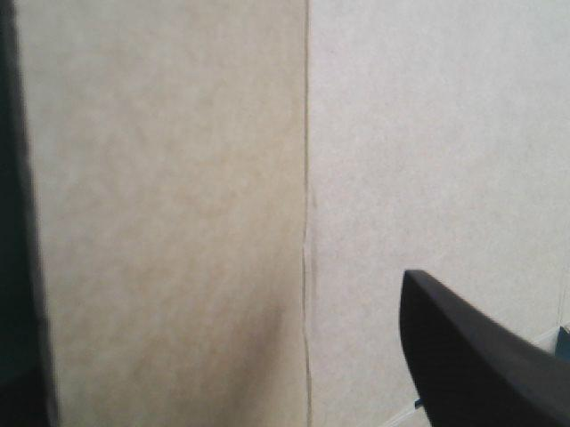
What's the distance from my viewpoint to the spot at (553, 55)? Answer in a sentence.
Judging by eye, the spot at (553, 55) is 210mm from the camera.
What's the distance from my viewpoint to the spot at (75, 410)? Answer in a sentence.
Judging by eye, the spot at (75, 410) is 68mm from the camera.
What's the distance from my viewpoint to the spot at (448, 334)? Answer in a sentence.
Judging by eye, the spot at (448, 334) is 90mm from the camera.
